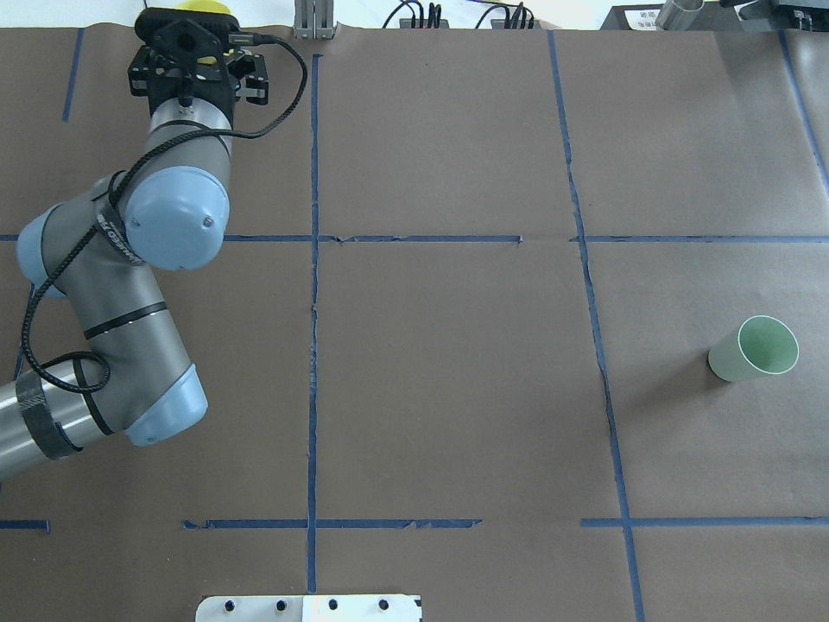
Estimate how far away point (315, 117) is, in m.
0.97
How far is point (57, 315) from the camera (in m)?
0.85
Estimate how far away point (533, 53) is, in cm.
102.5
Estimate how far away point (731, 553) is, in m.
0.75
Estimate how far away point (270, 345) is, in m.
0.84
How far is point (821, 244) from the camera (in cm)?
89.9
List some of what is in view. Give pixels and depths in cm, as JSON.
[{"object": "silver metal cup", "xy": [670, 17], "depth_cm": 107.8}, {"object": "aluminium frame post", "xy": [314, 20], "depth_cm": 99.3}]
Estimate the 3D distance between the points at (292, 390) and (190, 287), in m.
0.21
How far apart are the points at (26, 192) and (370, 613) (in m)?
0.77
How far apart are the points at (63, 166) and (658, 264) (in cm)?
91.1
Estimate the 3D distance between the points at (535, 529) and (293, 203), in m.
0.56
